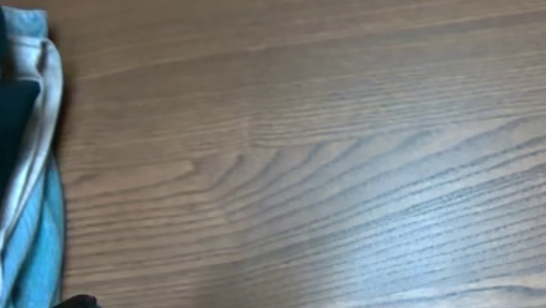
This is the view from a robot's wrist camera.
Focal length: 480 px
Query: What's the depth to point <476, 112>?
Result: 36.5 cm
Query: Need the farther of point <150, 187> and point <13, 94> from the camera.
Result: point <150, 187>
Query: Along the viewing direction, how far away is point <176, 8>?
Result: 42.4 cm
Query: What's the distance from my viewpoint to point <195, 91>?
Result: 39.9 cm
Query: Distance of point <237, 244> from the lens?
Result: 35.8 cm
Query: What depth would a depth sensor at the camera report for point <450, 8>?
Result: 39.5 cm
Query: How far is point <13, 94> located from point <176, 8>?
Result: 16.4 cm
